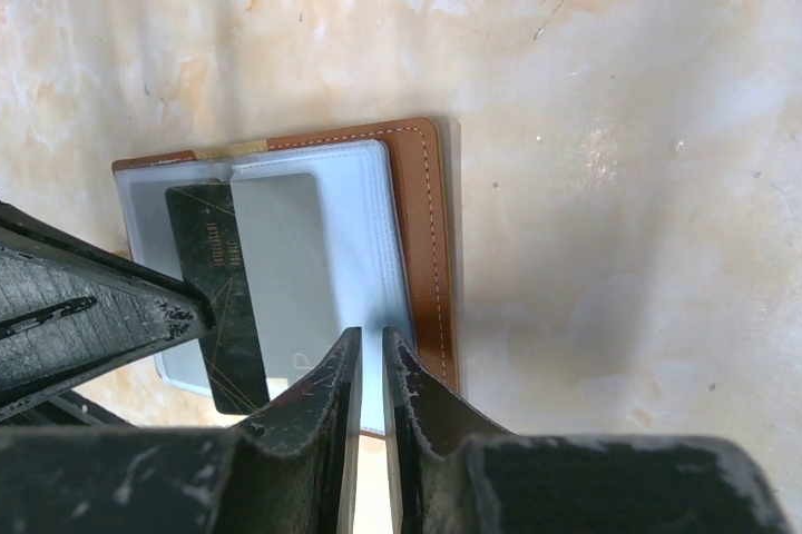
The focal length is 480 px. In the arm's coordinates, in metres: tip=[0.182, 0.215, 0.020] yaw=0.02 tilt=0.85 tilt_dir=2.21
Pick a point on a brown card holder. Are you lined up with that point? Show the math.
Brown card holder: pixel (410, 134)
Going straight down, the gripper lands at: (378, 333)
Offset right in the image ≈ 0.011 m
Offset up in the image ≈ 0.061 m
Image right, in the arm's axes = (cos(yaw), sin(yaw)) = (cos(0.02), sin(0.02)) = (1.000, 0.020)
Image up, in the arm's axes = (-sin(yaw), cos(yaw)) = (-0.020, 1.000)
Move = offset right × image right + offset up × image up = 0.011 × (1.000, 0.020) + 0.061 × (-0.020, 1.000) = (0.010, 0.061) m
New position = tip + move = (0.182, 0.215) + (0.010, 0.061) = (0.192, 0.276) m
Distance to move = √(0.010² + 0.061²) = 0.062 m
Lined up (within 0.02 m)? 0.062 ≥ 0.02, so no
